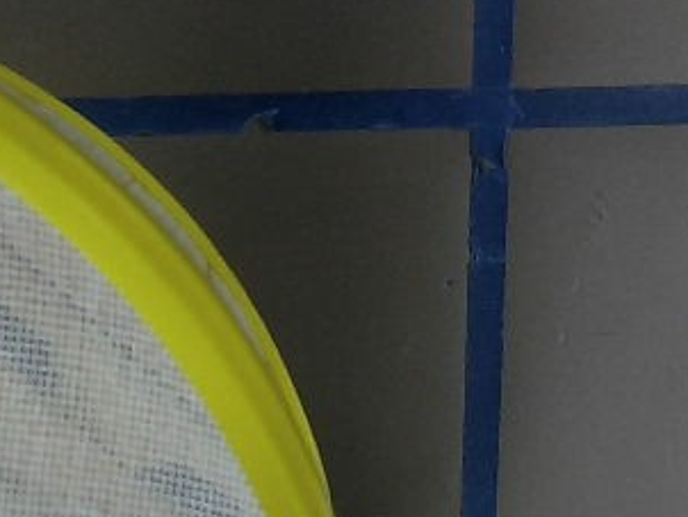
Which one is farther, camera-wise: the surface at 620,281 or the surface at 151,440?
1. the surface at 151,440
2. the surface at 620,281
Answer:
2.
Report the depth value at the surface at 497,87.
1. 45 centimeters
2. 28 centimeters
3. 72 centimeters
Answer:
2.
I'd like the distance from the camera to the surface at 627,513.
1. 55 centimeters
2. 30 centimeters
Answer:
2.
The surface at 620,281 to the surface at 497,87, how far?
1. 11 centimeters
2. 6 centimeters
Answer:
2.
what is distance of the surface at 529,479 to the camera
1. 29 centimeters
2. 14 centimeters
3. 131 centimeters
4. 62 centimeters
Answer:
1.
